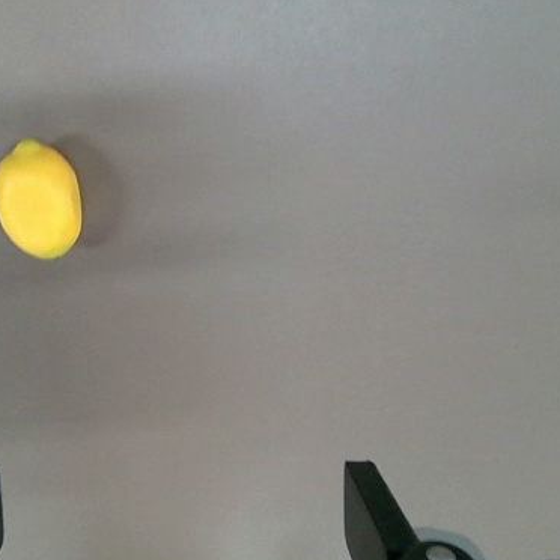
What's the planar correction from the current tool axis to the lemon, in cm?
Left 11.4 centimeters, then up 8.6 centimeters
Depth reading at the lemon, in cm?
42.1 centimeters
